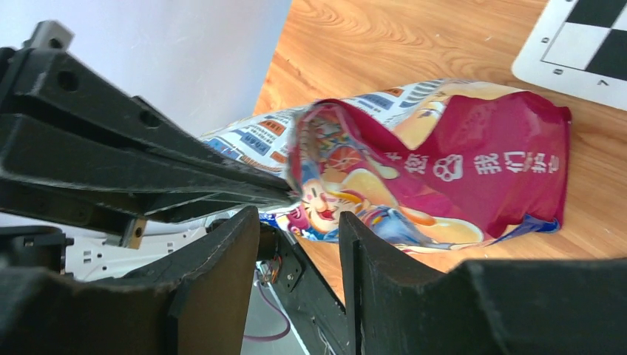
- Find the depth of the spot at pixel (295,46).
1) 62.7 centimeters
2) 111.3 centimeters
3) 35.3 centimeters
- 1) 62.7 centimeters
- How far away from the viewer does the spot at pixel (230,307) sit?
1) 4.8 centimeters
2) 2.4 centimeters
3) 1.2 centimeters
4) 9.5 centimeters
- 4) 9.5 centimeters
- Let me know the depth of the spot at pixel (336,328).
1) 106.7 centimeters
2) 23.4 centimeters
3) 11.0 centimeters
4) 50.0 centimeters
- 4) 50.0 centimeters
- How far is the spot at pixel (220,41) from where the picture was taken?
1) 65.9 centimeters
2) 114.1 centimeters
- 1) 65.9 centimeters
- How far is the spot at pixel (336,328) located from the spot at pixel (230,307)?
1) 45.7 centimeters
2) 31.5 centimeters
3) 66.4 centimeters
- 1) 45.7 centimeters
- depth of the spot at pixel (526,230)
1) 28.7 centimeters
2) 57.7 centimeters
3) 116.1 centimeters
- 1) 28.7 centimeters
